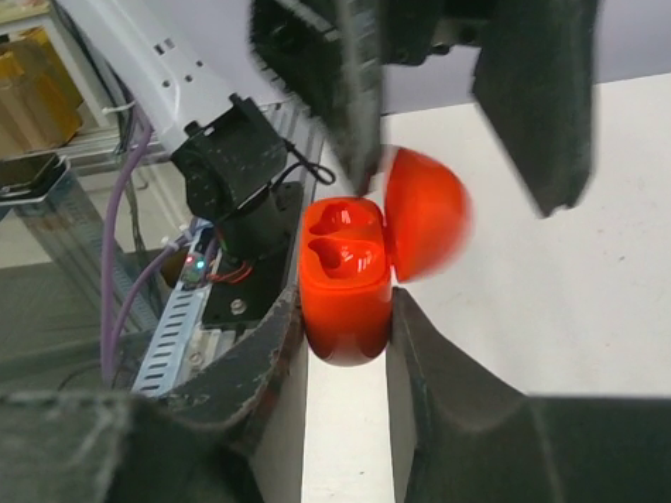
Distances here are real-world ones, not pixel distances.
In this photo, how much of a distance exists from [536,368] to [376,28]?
323mm

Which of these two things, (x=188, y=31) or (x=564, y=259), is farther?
(x=188, y=31)

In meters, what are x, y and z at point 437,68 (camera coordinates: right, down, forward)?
(0.136, -0.243, 0.718)

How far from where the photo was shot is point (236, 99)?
44.9 centimetres

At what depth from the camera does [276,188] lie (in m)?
0.601

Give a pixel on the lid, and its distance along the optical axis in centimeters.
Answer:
(427,212), 11.0 centimeters

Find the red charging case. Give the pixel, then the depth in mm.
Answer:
[342,269], 120 mm

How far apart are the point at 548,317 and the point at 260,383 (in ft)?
1.214

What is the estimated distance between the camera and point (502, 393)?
78mm

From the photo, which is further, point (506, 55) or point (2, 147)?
point (2, 147)

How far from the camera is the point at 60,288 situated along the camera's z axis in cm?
74.6

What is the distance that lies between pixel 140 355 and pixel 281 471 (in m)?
0.444

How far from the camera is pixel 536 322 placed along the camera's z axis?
1.340 ft

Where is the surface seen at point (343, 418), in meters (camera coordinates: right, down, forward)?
(0.006, 0.117, 0.389)

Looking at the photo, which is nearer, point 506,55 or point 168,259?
point 506,55

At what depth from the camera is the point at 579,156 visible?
0.122 meters

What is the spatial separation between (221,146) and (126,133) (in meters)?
0.415

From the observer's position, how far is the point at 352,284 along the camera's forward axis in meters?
0.113

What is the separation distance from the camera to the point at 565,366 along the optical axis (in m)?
0.377
